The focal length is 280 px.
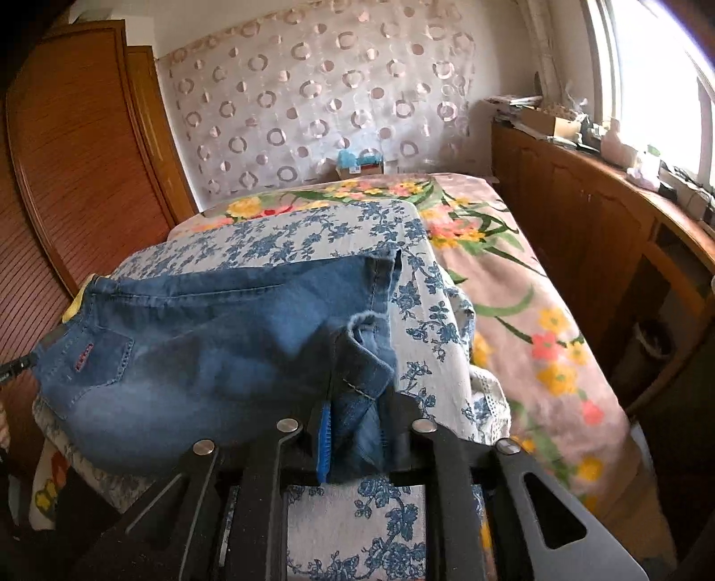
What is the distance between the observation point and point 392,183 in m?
1.22

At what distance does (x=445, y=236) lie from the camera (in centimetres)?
81.9

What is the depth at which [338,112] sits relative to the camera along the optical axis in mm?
1640

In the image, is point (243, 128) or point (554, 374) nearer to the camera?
point (554, 374)

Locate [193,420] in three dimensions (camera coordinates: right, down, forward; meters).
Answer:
(-0.100, 0.069, 0.147)

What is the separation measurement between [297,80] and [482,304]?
6.408 feet

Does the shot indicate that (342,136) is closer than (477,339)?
No

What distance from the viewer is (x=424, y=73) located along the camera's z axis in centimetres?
136.5

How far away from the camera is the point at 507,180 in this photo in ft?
5.12

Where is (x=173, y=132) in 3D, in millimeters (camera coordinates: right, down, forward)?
(-1512, -1505, 1658)

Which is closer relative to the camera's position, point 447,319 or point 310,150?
point 447,319

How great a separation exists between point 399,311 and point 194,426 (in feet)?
0.63

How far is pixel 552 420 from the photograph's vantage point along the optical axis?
37.1cm

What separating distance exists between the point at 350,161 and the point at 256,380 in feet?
6.45

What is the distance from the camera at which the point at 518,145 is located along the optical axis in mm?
1314

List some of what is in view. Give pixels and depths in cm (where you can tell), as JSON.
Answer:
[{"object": "small box", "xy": [363, 169], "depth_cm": 172.7}, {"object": "jeans", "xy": [201, 349]}, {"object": "flowered bedspread", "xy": [514, 285], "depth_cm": 62.1}]

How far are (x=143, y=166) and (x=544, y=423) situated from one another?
5.738ft

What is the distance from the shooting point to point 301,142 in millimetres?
1794
